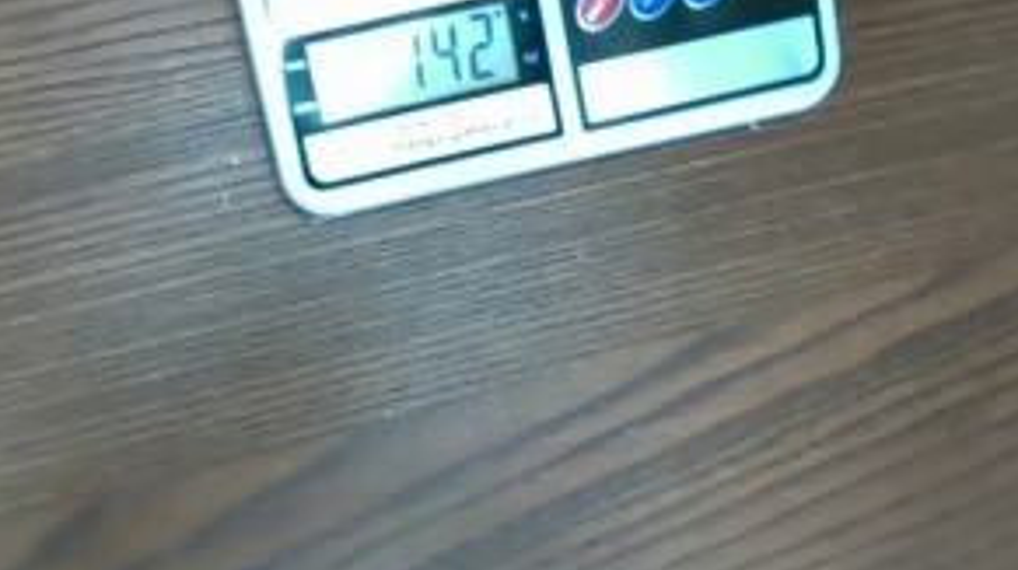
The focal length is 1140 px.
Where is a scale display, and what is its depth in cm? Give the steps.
Pixel: (446, 57)
Edges: (312, 85), (513, 41)
Size in the image = √((513 − 312)² + (85 − 41)²) = 206 px
Actual size ≈ 5.3 cm
Depth = focal length × actual size / size in the image = 1140 × 5.3 / 206 = 29.3 cm
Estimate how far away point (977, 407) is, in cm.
33.2
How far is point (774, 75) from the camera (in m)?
0.30
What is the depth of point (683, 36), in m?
0.30
